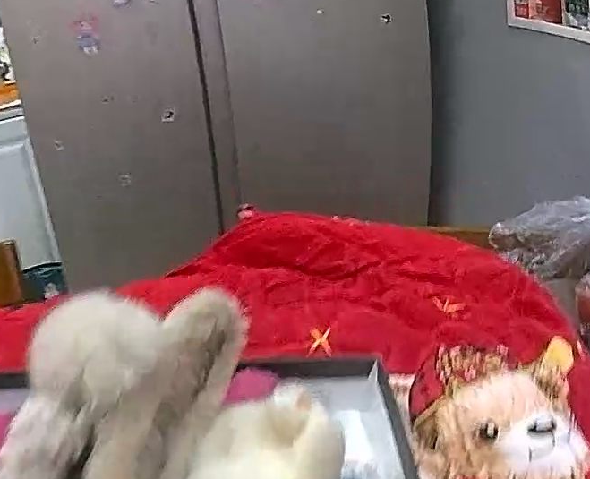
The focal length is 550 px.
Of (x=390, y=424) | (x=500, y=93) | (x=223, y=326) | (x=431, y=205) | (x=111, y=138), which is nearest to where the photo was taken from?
(x=223, y=326)

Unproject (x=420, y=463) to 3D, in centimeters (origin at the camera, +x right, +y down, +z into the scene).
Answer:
(7.6, 11.8, 28.9)

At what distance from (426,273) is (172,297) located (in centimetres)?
21.9

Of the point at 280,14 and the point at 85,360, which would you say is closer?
the point at 85,360

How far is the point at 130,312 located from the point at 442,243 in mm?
387

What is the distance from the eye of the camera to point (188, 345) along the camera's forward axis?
8.09 inches

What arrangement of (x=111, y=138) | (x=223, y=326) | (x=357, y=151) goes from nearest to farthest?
(x=223, y=326)
(x=111, y=138)
(x=357, y=151)

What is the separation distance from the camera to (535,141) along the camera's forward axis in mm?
960

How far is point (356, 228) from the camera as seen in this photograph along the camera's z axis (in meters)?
0.510

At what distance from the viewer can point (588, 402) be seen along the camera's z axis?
1.043ft

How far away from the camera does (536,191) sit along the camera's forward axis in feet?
3.223

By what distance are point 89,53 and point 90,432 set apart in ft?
3.452

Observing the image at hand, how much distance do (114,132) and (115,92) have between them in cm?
8.9

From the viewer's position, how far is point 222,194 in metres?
1.243

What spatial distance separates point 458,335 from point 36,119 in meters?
1.011

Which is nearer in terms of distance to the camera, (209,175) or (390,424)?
(390,424)

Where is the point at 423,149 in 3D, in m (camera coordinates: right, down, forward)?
(0.311, -0.222, 1.278)

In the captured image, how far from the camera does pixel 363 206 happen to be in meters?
1.305

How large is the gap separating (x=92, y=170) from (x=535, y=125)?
35.85 inches

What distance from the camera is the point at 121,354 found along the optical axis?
0.181 m

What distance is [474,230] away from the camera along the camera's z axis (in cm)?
62.8

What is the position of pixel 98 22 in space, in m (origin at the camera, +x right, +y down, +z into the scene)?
(-0.356, -0.468, 1.032)

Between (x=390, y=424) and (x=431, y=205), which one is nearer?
(x=390, y=424)
